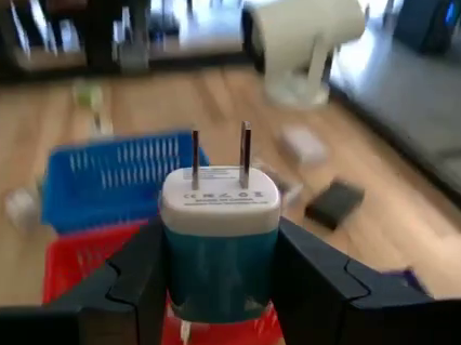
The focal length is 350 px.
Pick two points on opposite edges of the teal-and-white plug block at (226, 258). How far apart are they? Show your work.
Actual size ≈ 4.3 cm
Edges: (216, 167), (233, 322)
Apparent size = √((233 - 216)² + (322 - 167)²) = 156 px
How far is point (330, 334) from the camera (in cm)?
6.7
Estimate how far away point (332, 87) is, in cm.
56.7
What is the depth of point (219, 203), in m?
0.086
